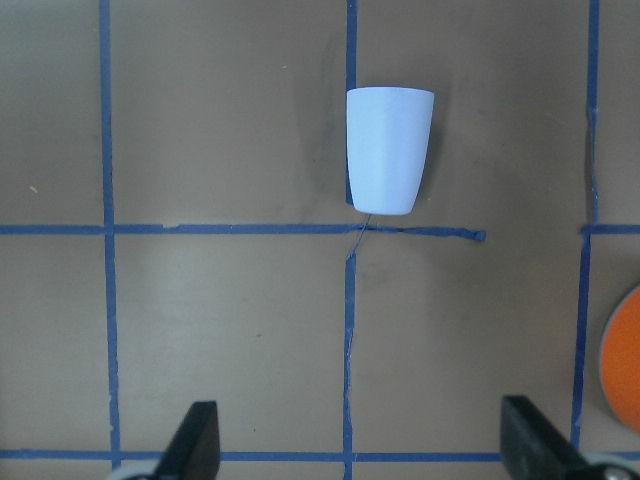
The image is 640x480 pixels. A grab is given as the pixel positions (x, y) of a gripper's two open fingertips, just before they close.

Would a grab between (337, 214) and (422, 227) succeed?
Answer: No

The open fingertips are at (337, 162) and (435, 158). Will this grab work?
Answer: Yes

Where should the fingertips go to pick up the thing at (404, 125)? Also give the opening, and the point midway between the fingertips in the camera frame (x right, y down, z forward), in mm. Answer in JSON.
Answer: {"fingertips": [[336, 153], [434, 157]], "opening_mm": 90, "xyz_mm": [59, -79, 426]}

